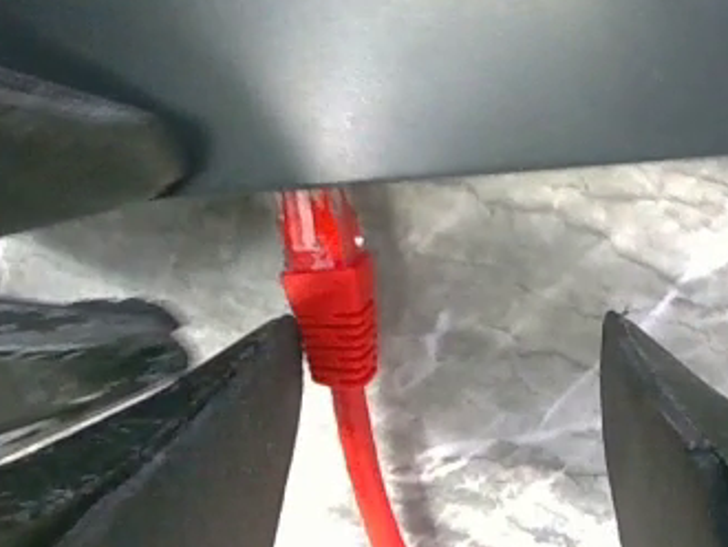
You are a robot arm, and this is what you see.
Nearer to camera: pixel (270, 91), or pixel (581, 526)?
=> Pixel (270, 91)
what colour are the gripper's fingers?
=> they're a dark grey, close to black.
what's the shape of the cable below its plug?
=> long, thin and slightly curved
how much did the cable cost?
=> can't tell from a photo
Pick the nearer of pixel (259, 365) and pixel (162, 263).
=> Pixel (259, 365)
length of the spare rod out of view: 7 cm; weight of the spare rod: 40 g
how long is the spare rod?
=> 7 cm
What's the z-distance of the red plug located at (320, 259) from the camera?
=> 14.2 cm
